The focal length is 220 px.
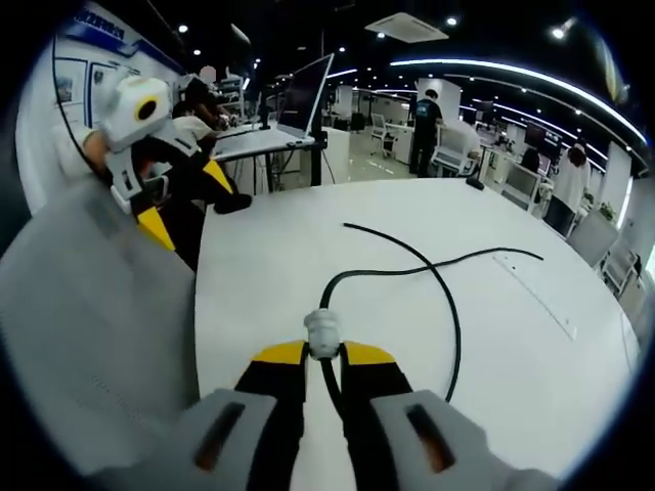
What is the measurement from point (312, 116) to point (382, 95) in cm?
595.7

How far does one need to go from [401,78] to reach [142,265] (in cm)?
670.5

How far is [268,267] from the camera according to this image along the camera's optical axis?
0.340 meters

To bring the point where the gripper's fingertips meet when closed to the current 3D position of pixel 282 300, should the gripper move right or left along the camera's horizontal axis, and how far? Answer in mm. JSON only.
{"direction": "left", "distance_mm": 66}

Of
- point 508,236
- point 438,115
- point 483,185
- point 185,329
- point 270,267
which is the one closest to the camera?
point 185,329

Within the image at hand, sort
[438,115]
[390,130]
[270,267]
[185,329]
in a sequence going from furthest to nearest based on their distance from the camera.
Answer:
[390,130] → [438,115] → [270,267] → [185,329]

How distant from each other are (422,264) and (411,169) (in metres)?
3.535

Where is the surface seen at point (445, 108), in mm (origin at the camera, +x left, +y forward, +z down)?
(-3279, 4410, -3827)

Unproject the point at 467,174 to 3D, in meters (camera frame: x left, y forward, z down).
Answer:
(-1.810, 2.256, -0.939)

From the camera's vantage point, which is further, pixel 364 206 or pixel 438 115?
pixel 438 115

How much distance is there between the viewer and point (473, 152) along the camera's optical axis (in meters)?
2.092

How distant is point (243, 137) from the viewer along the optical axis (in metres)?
0.625

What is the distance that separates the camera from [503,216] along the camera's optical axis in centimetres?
57.0

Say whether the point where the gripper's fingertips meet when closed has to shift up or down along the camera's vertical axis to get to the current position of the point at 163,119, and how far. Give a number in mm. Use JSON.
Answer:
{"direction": "up", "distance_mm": 202}

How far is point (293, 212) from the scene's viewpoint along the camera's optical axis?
495 mm

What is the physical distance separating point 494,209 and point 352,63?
5.816m

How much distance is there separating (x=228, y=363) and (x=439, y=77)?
22.741ft

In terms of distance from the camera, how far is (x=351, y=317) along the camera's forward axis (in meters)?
0.269

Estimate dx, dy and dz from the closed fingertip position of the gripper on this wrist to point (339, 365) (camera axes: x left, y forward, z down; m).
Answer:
(-0.009, 0.087, 0.070)

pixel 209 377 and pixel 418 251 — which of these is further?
pixel 418 251

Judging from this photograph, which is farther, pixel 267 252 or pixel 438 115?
pixel 438 115

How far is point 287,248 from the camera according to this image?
0.384 metres

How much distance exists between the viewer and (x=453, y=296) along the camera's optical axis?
0.972 ft

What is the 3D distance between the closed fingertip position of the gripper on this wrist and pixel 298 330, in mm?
137

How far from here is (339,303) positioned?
0.944 ft

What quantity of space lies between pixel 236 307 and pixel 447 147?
2.783 m

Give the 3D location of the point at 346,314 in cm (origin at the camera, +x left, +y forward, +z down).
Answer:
(-2.5, 27.3, 8.9)
